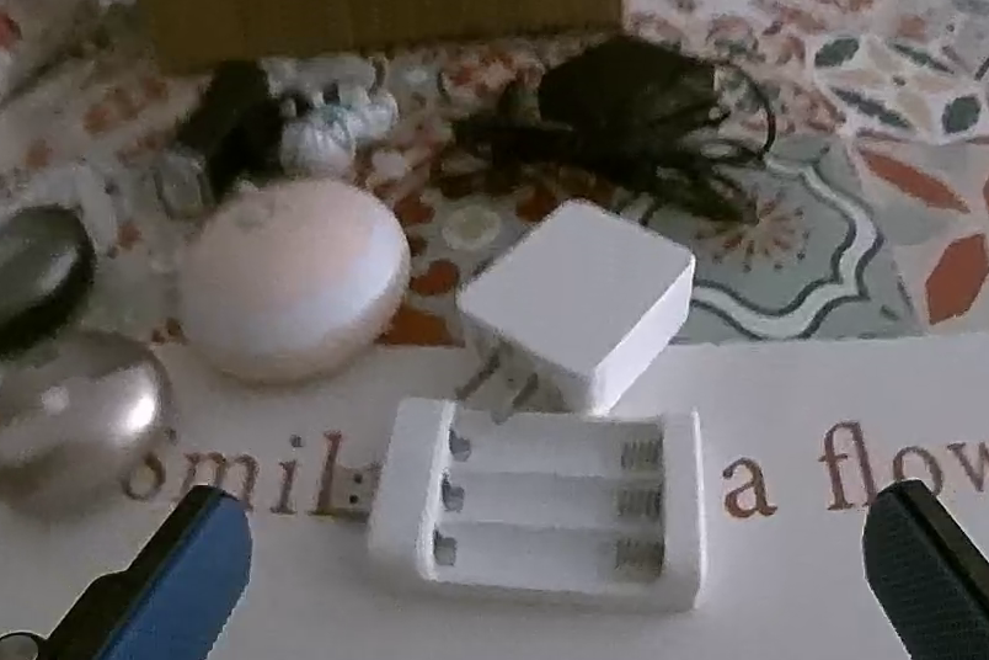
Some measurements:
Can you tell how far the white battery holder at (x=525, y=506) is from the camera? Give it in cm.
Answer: 17.0 centimeters
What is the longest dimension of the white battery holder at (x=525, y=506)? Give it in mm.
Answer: 72 millimeters
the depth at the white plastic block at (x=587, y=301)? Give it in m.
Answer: 0.191 meters
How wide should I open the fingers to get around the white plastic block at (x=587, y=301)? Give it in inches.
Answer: 1.9 inches
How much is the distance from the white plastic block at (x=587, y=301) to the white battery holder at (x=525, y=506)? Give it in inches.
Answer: 2.1 inches
